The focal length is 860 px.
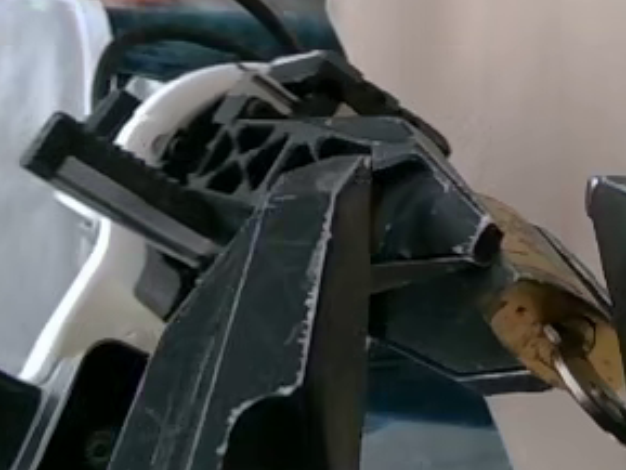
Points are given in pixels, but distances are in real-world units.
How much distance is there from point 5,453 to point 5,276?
357 mm

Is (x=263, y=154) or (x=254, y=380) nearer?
(x=254, y=380)

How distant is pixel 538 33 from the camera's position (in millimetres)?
284

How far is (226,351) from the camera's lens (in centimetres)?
6.8

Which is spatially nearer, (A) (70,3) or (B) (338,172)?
(B) (338,172)

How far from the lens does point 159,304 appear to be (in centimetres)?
19.4

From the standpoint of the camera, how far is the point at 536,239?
11.7cm

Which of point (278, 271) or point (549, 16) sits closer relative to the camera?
point (278, 271)

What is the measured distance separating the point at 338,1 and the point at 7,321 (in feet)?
0.904

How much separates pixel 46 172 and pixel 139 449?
10.6cm

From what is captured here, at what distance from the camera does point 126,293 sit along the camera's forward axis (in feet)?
0.640

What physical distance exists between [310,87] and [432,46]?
0.624 feet

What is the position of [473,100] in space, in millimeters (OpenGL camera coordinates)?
(63, 53, -329)

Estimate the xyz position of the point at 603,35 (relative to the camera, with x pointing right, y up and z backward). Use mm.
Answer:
(88, 60, -247)

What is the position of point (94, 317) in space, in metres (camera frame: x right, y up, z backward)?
(-0.047, -0.017, -0.194)

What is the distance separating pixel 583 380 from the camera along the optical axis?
100mm

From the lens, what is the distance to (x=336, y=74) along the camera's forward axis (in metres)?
0.202

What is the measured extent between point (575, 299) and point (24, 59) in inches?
20.77

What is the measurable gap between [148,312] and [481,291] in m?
0.105

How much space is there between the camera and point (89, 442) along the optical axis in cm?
18.6

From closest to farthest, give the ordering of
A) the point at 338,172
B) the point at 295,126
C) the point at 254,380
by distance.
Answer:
1. the point at 254,380
2. the point at 338,172
3. the point at 295,126

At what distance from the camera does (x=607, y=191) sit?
10.1 centimetres

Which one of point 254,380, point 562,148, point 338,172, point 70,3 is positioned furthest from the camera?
point 70,3
